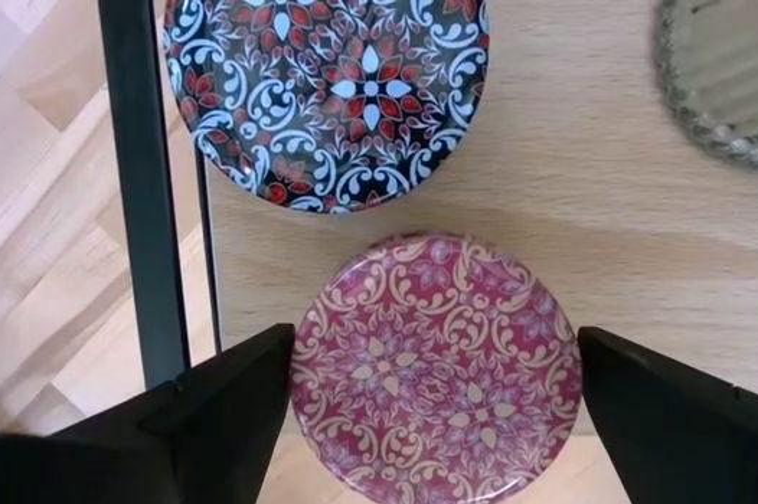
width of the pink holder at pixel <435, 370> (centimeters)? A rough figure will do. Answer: Best guess: 6 cm.
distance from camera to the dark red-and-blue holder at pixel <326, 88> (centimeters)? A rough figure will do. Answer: It's 8 cm away.
